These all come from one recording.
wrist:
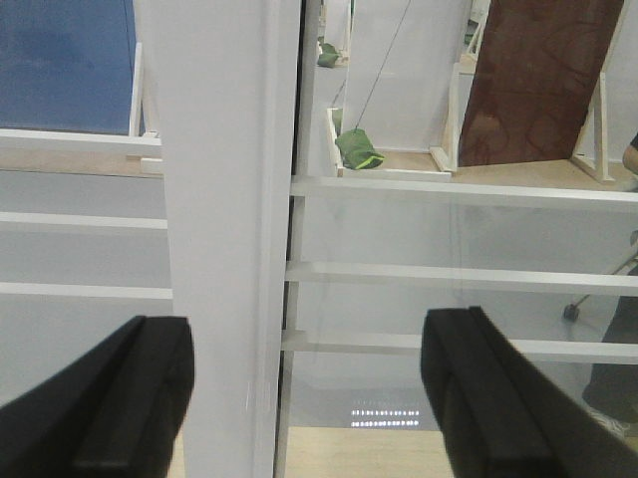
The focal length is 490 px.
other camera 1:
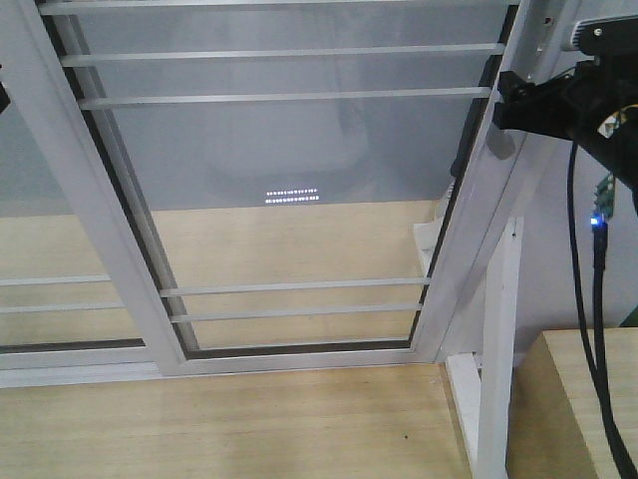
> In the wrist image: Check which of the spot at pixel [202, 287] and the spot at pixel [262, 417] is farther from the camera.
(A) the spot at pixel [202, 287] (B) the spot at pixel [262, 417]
(B)
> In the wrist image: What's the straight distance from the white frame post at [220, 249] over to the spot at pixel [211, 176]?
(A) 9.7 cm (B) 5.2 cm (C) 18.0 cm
(B)
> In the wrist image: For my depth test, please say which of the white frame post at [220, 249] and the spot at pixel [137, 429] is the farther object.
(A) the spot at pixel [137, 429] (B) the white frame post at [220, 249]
(B)
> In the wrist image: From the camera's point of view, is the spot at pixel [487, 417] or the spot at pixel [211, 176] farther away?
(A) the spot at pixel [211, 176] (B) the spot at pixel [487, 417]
(A)
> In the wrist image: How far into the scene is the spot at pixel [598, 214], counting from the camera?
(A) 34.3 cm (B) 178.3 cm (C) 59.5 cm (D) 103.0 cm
(A)
